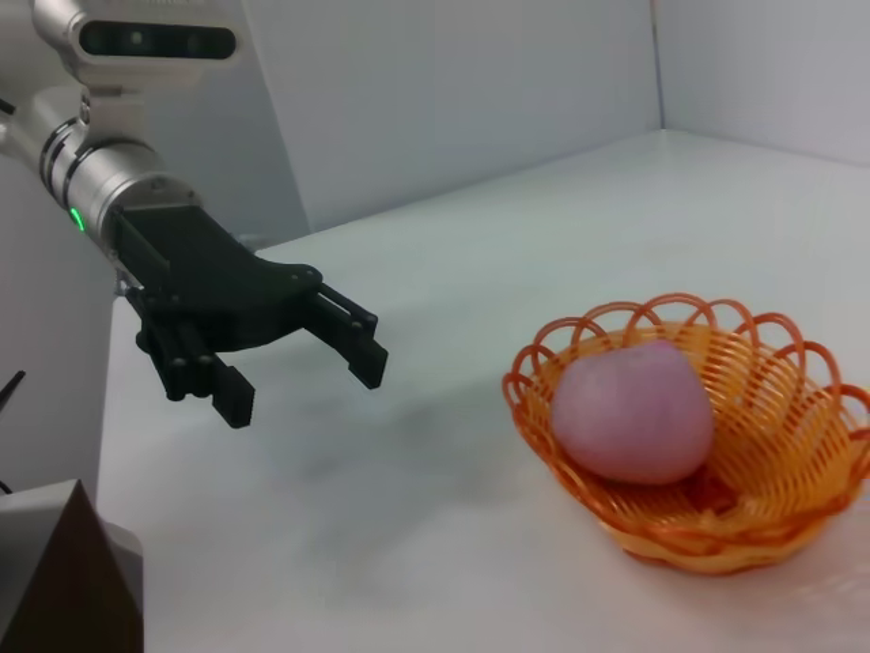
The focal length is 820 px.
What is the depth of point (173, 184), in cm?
41.2
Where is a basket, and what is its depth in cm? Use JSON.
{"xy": [802, 476], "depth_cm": 30.1}
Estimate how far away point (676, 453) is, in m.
0.304
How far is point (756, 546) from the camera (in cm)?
25.1
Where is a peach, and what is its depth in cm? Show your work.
Pixel: (632, 412)
Endpoints: (555, 437), (708, 400)
Size in pixels = √((708 - 555)² + (437 - 400)²) = 157 px
True size ≈ 6.0 cm
Distance = focal length × true size / size in pixels = 820 × 6.0 / 157 = 31.3 cm
